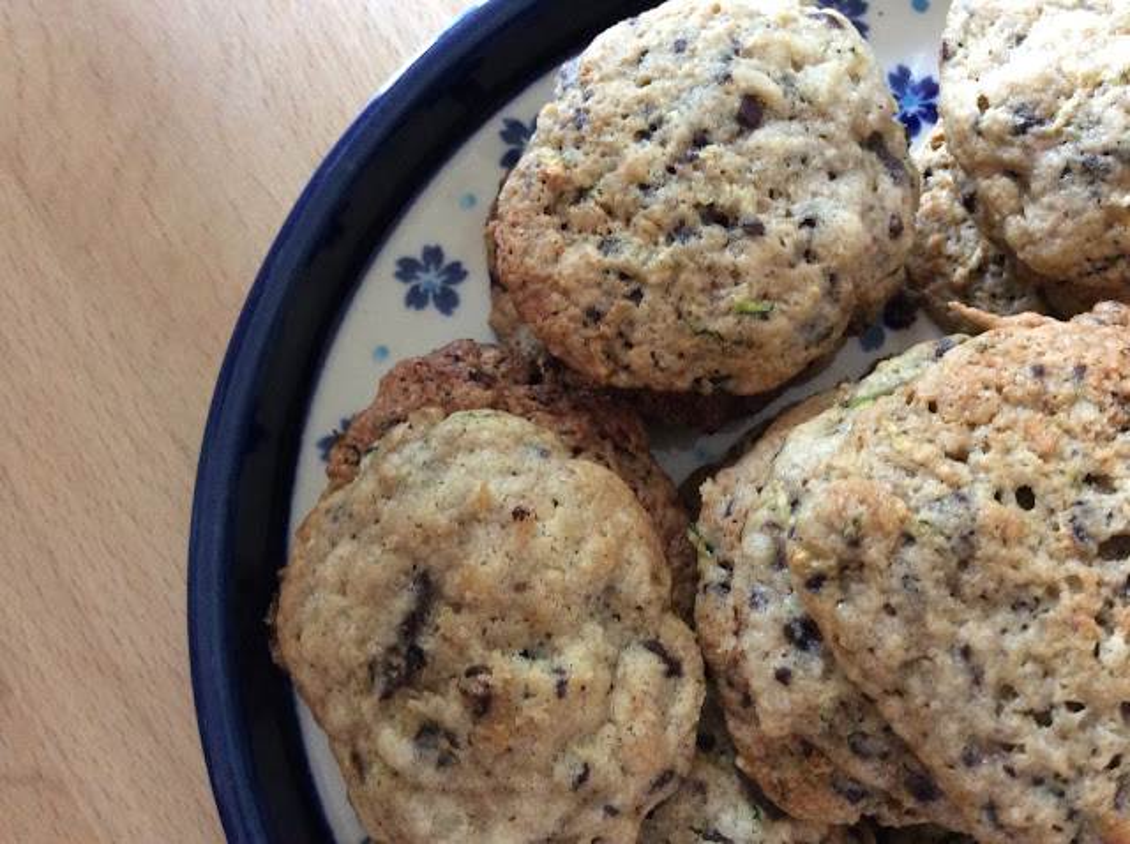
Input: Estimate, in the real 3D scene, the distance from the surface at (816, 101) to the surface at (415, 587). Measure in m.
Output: I'd say 0.096 m.
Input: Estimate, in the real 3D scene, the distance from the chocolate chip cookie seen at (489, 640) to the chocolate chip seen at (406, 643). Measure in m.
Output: I'd say 0.013 m.
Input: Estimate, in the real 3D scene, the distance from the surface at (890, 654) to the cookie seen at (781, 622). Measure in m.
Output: I'd say 0.018 m.
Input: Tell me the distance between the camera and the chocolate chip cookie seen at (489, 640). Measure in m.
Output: Roughly 0.232 m.
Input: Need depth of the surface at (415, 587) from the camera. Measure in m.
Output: Estimated at 0.236 m.
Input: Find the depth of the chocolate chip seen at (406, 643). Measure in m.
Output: 0.235 m from the camera.
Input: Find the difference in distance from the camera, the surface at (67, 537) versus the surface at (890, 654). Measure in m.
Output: The gap is 0.068 m.
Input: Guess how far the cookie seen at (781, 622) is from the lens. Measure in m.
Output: The camera is 0.230 m from the cookie seen at (781, 622).
